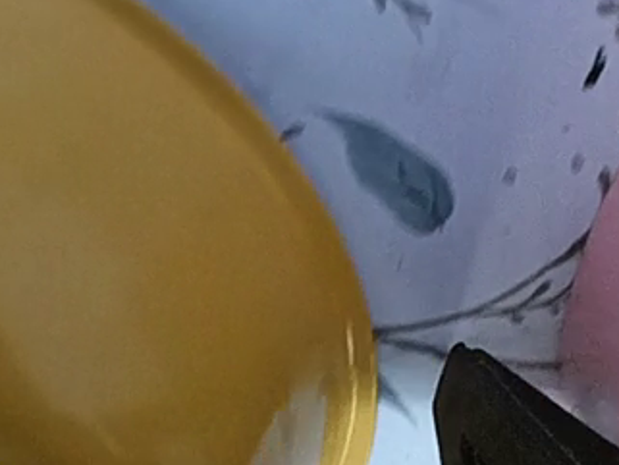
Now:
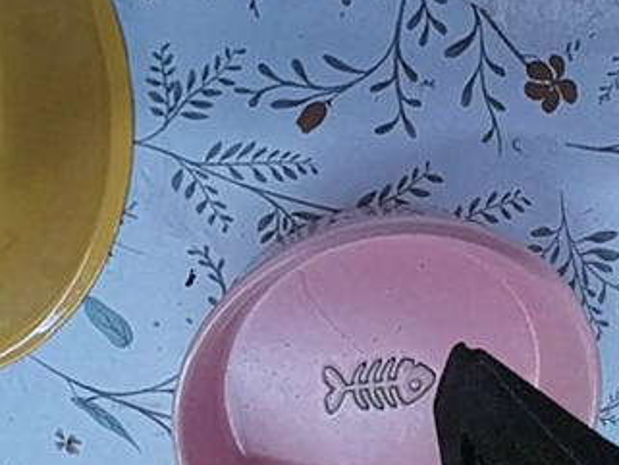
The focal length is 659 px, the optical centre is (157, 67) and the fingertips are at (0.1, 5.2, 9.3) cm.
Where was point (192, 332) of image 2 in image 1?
[580, 192]
